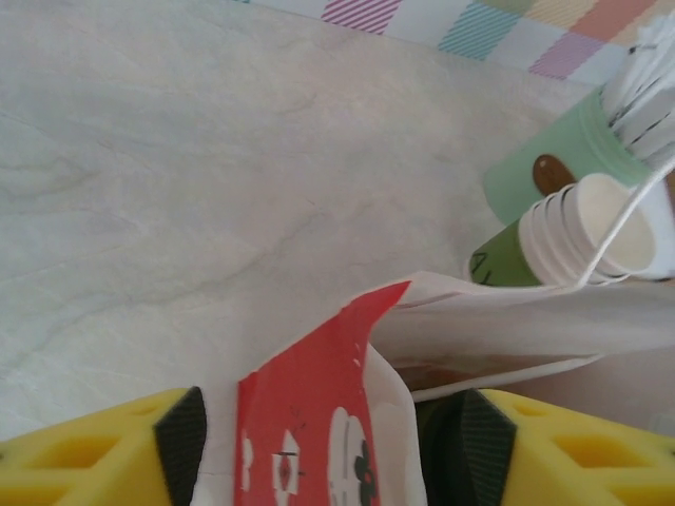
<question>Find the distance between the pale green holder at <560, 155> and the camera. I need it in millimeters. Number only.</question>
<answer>422</answer>
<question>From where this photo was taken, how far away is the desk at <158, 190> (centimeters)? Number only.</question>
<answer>35.9</answer>
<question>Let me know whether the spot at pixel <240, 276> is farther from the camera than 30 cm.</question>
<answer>Yep</answer>
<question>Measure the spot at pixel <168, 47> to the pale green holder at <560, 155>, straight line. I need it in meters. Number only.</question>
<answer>0.414</answer>
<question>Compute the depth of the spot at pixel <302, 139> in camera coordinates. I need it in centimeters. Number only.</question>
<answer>43.6</answer>
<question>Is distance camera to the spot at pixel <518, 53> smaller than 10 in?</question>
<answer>Nope</answer>
